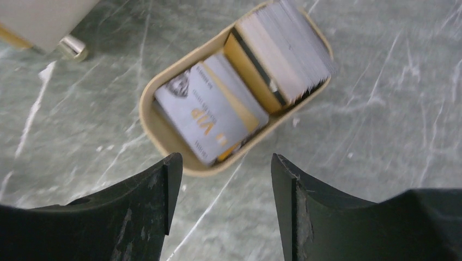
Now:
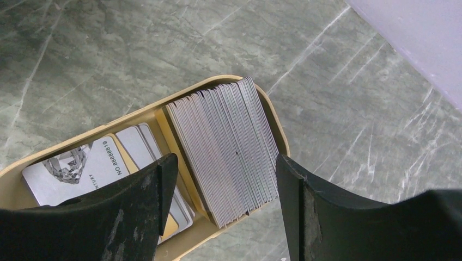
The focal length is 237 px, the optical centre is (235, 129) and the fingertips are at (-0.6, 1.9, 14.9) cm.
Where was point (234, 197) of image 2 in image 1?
[295, 78]
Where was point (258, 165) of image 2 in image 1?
[307, 53]
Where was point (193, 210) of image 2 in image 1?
[266, 110]
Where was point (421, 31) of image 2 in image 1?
out of view
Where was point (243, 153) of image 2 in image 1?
[294, 46]
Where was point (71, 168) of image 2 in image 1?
[181, 87]
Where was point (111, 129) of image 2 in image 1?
[199, 58]
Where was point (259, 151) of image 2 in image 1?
[305, 43]
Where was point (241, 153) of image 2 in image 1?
[293, 46]
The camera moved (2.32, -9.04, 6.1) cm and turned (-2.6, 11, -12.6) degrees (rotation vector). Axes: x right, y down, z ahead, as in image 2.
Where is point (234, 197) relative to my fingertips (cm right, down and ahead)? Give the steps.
Same point in image 1: (295, 78)
Lens distortion: small
Without the rotation = (295, 78) rotated by (2.6, -11, 12.6) degrees = (259, 78)
Disparity in y = 78 - 197 = -119 px
Pixels from centre = 78 - 129 = -51 px
Depth = (focal length · move down - pixels from centre · move ahead) / disparity = (237 · (-9.04) - (-51) · 6.1) / (-119) = (-2142.48 - (-311.1)) / (-119) = -1831.38 / (-119) = 15.4 cm
Right of the camera = (x - centre x) · depth / focal length = (234 - 235) · 15.4 / 237 = -0.1 cm
Down from the camera = (y - centre y) · depth / focal length = (197 - 129) · 15.4 / 237 = 4.4 cm
Offset = (right, down, depth) - fingertips = (-0.1, 4.4, 15.4) - (-0.6, 1.9, 14.9) = (0.5, 2.5, 0.5) cm
Would the fingertips close on that exact spot? no
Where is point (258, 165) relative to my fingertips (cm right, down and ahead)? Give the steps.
Same point in image 1: (307, 53)
Lens distortion: small
Without the rotation = (307, 53) rotated by (2.6, -11, 12.6) degrees = (276, 57)
Disparity in y = 57 - 165 = -108 px
Pixels from centre = 57 - 129 = -72 px
Depth = (focal length · move down - pixels from centre · move ahead) / disparity = (237 · (-9.04) - (-72) · 6.1) / (-108) = (-2142.48 - (-439.2)) / (-108) = -1703.28 / (-108) = 15.8 cm
Right of the camera = (x - centre x) · depth / focal length = (258 - 235) · 15.8 / 237 = 1.5 cm
Down from the camera = (y - centre y) · depth / focal length = (165 - 129) · 15.8 / 237 = 2.4 cm
Offset = (right, down, depth) - fingertips = (1.5, 2.4, 15.8) - (-0.6, 1.9, 14.9) = (2.1, 0.5, 0.9) cm
Would the fingertips close on that exact spot? maybe
